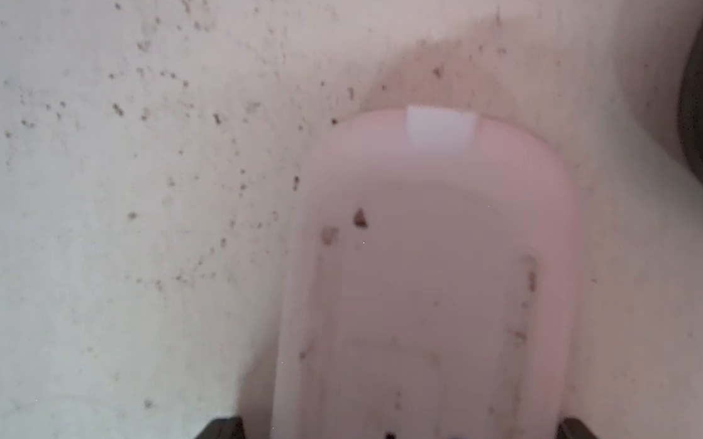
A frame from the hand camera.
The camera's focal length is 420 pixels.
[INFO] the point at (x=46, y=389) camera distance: 114mm
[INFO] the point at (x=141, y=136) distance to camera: 104mm
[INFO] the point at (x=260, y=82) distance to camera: 98mm
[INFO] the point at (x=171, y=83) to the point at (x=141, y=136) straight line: 13mm
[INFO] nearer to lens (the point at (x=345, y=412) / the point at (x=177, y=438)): the point at (x=345, y=412)
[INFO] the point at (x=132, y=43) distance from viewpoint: 102mm
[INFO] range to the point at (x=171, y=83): 102mm
